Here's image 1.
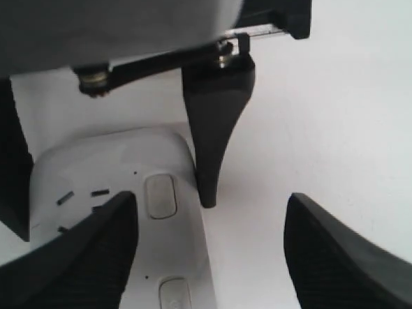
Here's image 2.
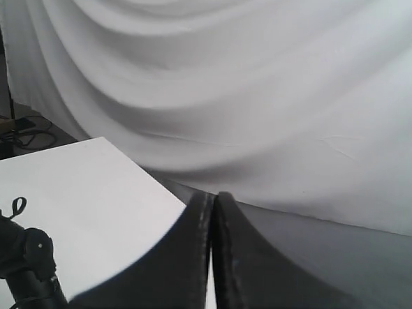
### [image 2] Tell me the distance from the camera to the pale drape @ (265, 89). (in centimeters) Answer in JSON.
{"answer_cm": 92.1}

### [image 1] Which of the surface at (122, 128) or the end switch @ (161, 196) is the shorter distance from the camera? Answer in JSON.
{"answer": "end switch @ (161, 196)"}

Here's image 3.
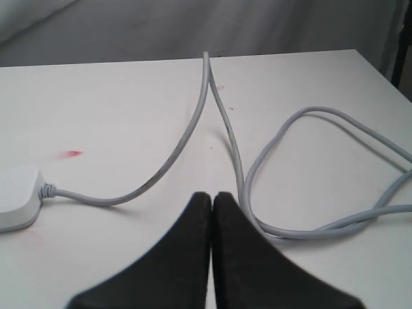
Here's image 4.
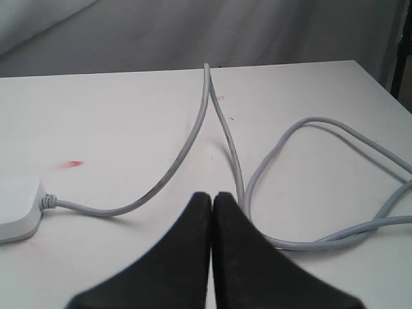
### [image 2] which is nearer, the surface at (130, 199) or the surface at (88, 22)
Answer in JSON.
{"answer": "surface at (130, 199)"}

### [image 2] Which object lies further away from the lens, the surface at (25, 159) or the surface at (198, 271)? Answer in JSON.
{"answer": "surface at (25, 159)"}

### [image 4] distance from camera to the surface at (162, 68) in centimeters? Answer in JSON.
{"answer_cm": 96.4}

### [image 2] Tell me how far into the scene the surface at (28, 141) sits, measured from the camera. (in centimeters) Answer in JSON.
{"answer_cm": 260.3}

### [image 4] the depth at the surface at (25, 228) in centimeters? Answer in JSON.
{"answer_cm": 33.6}

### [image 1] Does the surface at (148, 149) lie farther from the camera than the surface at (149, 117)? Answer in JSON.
{"answer": false}

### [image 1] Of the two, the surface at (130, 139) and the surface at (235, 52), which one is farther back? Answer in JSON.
{"answer": "surface at (130, 139)"}

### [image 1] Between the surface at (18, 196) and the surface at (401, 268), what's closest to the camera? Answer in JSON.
{"answer": "surface at (401, 268)"}

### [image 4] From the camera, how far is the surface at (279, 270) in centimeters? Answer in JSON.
{"answer_cm": 7.0}

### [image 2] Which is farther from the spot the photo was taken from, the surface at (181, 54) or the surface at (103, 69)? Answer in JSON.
{"answer": "surface at (103, 69)"}

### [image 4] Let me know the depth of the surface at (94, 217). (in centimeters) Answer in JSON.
{"answer_cm": 36.8}

